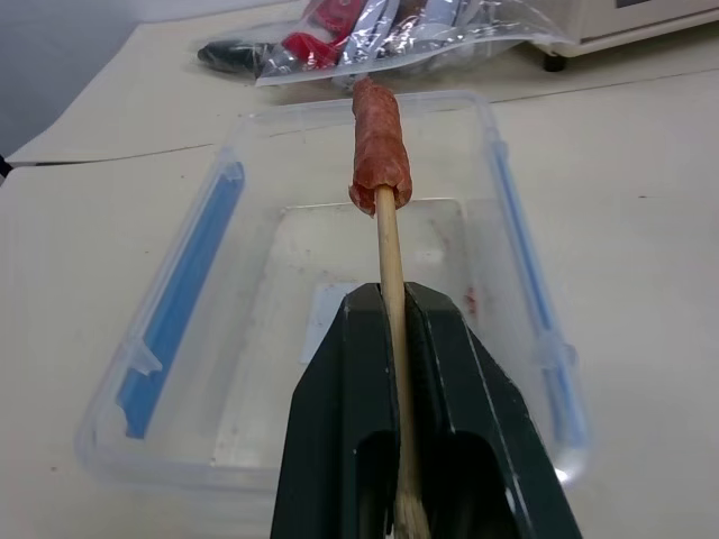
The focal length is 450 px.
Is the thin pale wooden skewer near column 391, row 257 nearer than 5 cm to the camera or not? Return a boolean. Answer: false
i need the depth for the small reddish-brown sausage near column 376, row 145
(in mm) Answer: 130 mm
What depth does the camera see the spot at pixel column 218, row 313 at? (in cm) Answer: 22.2 cm
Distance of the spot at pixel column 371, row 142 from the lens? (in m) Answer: 0.132 m
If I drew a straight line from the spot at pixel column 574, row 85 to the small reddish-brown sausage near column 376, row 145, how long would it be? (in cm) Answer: 27.0 cm
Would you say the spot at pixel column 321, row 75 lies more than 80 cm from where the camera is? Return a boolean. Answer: false
